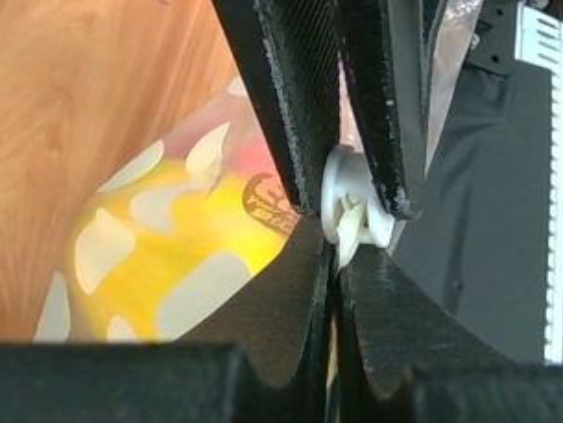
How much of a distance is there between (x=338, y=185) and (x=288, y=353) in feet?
0.119

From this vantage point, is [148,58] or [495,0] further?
[495,0]

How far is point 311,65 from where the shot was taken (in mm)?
103

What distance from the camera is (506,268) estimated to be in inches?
16.43

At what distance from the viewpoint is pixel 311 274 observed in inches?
4.19

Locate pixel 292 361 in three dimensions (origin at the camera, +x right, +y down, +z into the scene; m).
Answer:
(0.001, 0.015, 0.075)

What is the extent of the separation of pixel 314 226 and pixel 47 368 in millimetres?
95

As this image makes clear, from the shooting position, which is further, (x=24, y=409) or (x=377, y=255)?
(x=377, y=255)

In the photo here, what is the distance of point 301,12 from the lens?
98 millimetres

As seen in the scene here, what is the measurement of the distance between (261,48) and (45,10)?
330 mm

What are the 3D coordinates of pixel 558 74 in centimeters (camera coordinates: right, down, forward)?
(19.3, -9.5, 48.1)

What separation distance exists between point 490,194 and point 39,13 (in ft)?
0.907

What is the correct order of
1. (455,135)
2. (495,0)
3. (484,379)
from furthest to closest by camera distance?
(495,0) → (455,135) → (484,379)

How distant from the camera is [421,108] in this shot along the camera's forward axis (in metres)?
0.104

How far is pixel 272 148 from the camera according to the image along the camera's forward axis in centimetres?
10.3

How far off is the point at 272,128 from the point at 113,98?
29.9 centimetres

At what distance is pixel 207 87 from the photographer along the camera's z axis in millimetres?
401

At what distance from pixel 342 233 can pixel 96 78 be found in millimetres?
301

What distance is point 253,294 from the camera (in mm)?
99

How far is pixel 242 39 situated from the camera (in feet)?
0.306

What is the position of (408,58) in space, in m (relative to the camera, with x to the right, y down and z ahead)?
(0.017, -0.021, 0.096)

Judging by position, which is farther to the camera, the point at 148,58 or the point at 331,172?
the point at 148,58

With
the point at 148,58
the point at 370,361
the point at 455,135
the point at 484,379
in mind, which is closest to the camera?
the point at 484,379
